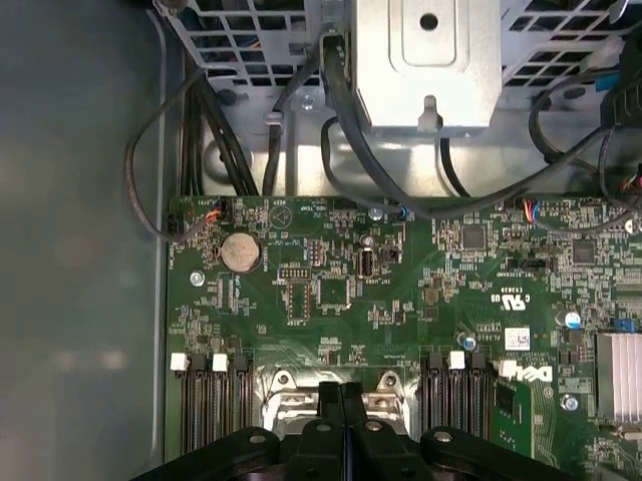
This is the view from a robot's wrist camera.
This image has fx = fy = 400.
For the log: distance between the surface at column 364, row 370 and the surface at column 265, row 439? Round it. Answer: About 11 cm, straight-line.
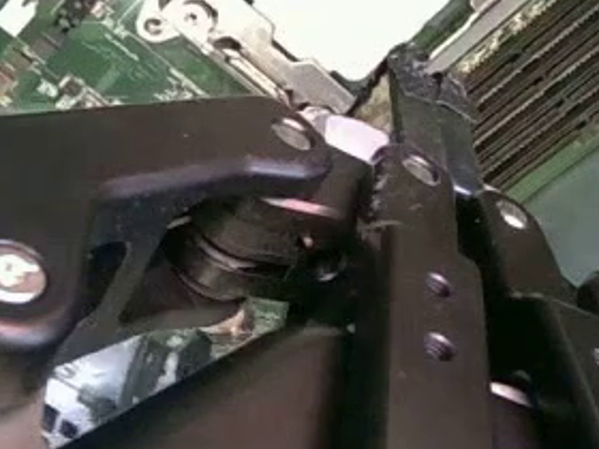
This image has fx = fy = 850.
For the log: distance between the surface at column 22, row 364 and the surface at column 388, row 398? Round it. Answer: About 3 cm, straight-line.
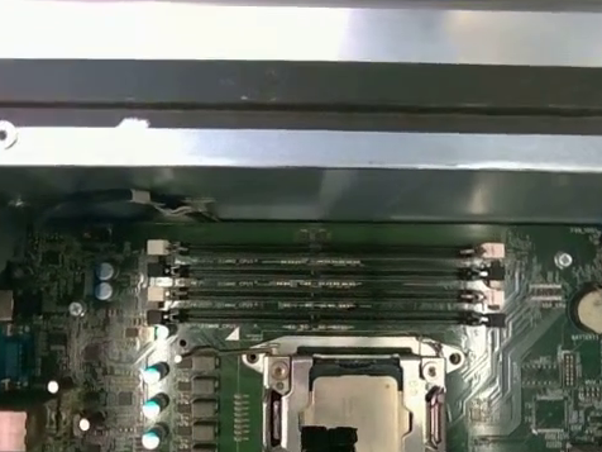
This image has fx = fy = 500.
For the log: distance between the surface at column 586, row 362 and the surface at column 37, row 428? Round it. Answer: About 25 cm, straight-line.
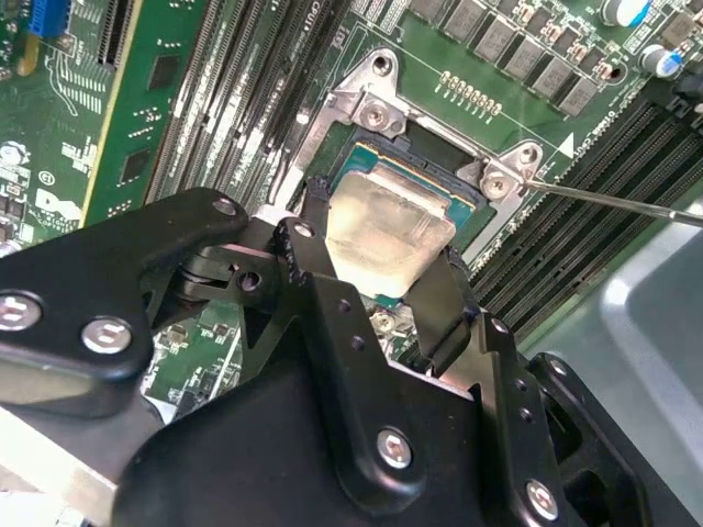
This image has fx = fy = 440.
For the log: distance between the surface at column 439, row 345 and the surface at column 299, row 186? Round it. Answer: About 7 cm, straight-line.
